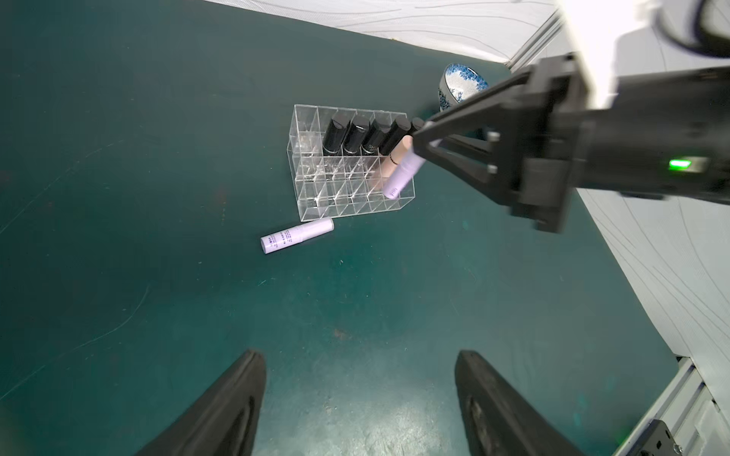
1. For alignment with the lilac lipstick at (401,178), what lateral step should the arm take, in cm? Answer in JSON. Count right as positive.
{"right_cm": 4.1}
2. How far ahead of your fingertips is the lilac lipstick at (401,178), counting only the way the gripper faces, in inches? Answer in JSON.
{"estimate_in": 7.1}
